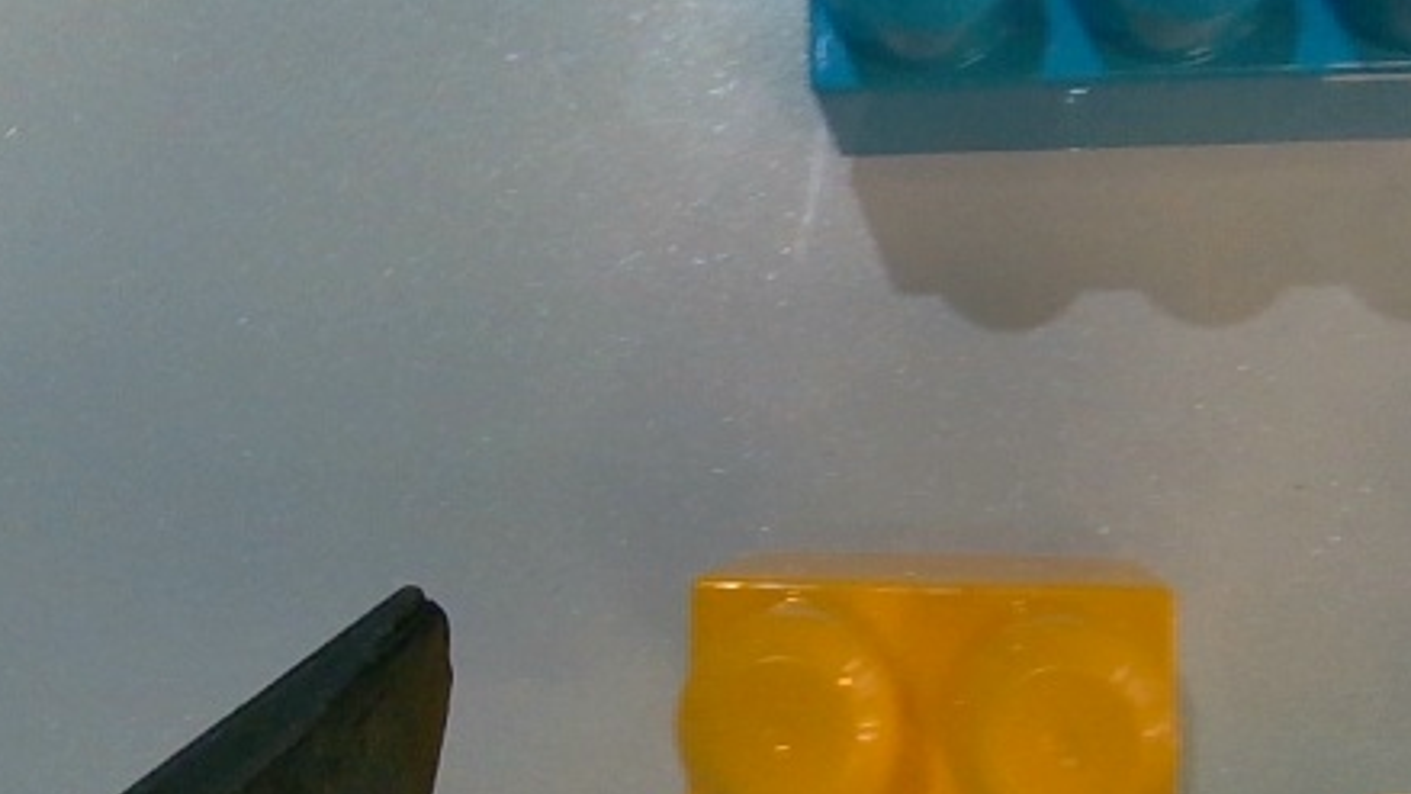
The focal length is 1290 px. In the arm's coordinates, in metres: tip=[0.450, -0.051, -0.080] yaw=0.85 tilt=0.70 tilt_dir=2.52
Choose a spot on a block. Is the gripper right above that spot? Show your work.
Block: at (997, 695)
Going straight down, the gripper lands at: (949, 629)
Offset right in the image ≈ 0.005 m
Offset up in the image ≈ -0.007 m
Image right, in the arm's axes = (cos(yaw), sin(yaw)) = (cos(0.85), sin(0.85)) = (0.660, 0.751)
Image up, in the arm's axes = (-sin(yaw), cos(yaw)) = (-0.751, 0.660)
Move = offset right × image right + offset up × image up = 0.005 × (0.660, 0.751) + (-0.007) × (-0.751, 0.660) = (0.009, -0.001) m
New position = tip + move = (0.450, -0.051) + (0.009, -0.001) = (0.459, -0.052) m
Distance to move = √(0.009² + (-0.001)²) = 0.009 m
Lined up (within 0.02 m)? 0.009 < 0.02, so yes
